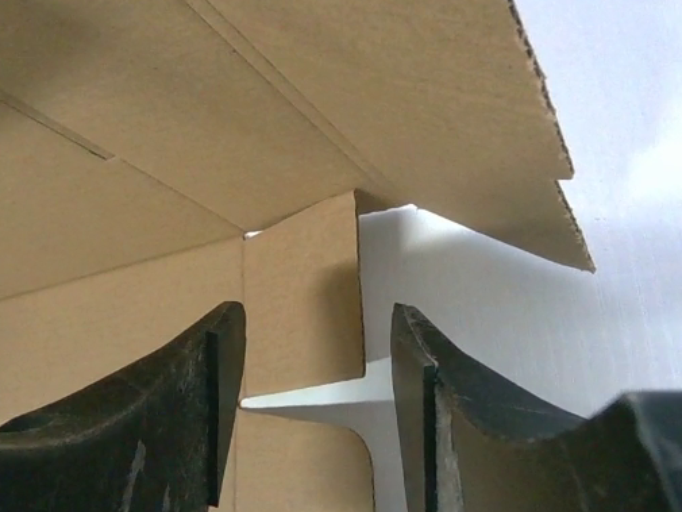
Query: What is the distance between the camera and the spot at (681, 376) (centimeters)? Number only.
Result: 13.5
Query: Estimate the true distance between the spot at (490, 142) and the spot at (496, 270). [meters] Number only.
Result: 0.062
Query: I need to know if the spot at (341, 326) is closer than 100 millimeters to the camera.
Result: nope
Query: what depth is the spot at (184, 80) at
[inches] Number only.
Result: 4.7
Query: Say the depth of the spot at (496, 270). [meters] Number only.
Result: 0.163
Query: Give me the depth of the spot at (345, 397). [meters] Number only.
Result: 0.174
